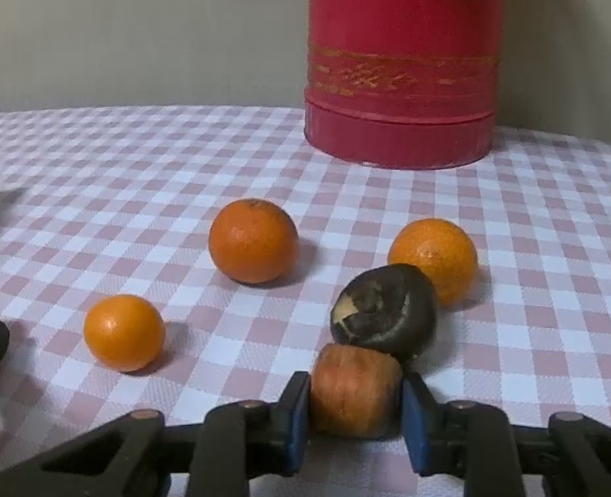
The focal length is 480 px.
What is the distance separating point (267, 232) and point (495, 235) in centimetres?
13.2

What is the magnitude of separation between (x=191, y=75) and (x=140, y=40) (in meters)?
0.077

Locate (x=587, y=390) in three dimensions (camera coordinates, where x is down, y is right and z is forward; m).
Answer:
(0.056, 0.110, 0.164)

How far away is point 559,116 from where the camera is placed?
0.423 meters

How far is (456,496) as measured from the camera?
13.4 centimetres

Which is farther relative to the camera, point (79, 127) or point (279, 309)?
point (79, 127)

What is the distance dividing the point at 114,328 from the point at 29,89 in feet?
1.807

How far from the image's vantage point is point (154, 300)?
0.223 meters

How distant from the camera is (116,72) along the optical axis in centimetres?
52.2

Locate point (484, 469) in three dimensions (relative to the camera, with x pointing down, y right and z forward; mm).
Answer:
(35, 28, 69)

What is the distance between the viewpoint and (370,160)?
0.339 metres

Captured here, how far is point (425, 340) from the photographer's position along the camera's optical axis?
0.536 feet

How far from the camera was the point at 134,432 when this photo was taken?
84mm

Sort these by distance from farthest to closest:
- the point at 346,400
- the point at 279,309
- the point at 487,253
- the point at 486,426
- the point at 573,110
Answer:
the point at 573,110, the point at 487,253, the point at 279,309, the point at 346,400, the point at 486,426

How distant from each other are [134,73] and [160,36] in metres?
0.057

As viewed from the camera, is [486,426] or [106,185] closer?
[486,426]

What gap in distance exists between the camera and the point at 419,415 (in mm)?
106

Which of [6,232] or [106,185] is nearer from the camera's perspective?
[6,232]

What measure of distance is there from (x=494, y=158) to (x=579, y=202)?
8.1cm

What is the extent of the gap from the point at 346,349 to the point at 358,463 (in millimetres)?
38

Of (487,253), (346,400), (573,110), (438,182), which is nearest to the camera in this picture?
(346,400)

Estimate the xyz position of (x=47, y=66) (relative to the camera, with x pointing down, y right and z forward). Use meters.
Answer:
(-0.233, -0.338, 0.540)

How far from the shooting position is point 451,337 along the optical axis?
7.72 inches
